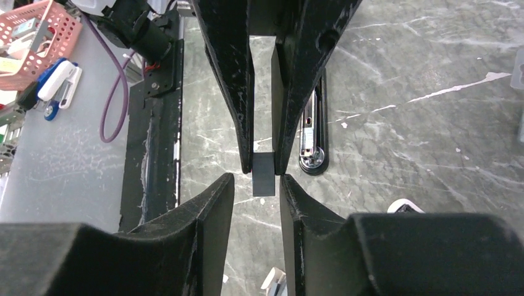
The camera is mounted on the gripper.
Q: will need to grip the staples at 263,173, how wide is it
A: 1.2cm
Q: Need depth of the staples at 263,173 from the camera.
A: 14.2cm
